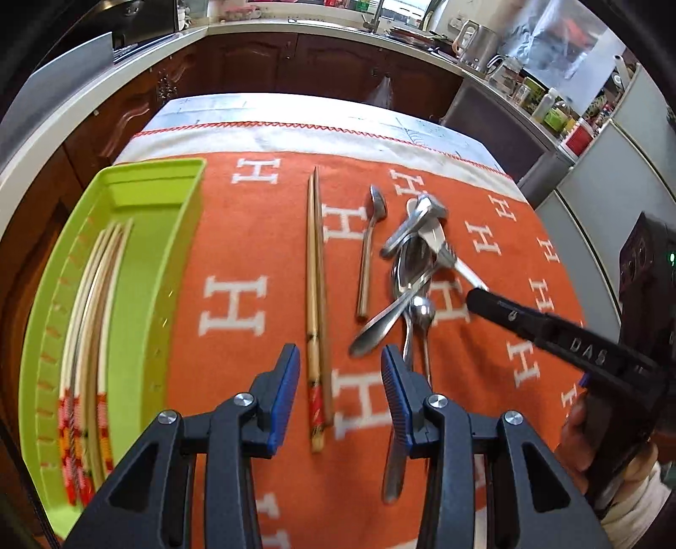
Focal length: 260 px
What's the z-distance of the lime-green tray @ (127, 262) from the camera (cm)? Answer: 16 cm
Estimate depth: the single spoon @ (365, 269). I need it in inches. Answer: 8 in
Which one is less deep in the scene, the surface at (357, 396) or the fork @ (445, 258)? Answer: the surface at (357, 396)
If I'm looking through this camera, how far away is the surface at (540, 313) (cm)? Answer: 11 cm
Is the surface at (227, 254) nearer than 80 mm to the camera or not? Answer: nope
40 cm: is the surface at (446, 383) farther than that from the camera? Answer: nope
